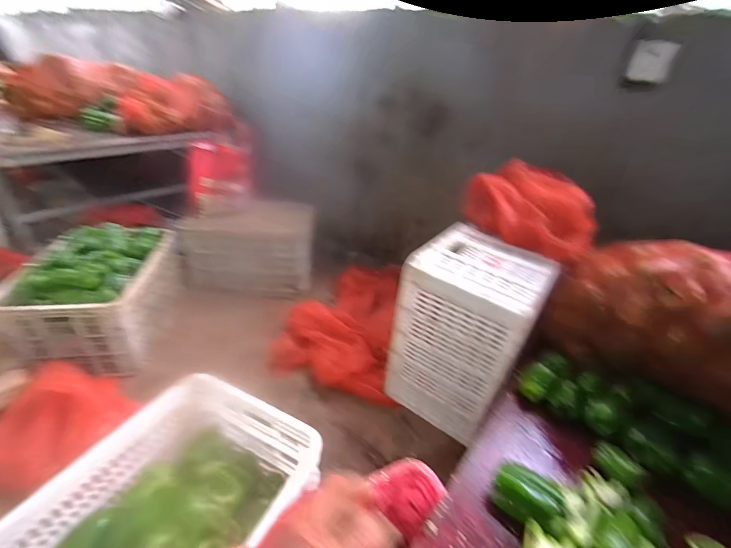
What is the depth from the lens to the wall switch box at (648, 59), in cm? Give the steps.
Edge pixels: (661, 39), (641, 83)
Actual span across the line of sight ≈ 12.4 cm
Span in the image = √((661 − 641)² + (83 − 39)²) = 48 px
Focal length ≈ 350 px
Distance from the camera = focal length × actual span ÷ span in the image = 350 × 12.4 ÷ 48 = 90.4 cm
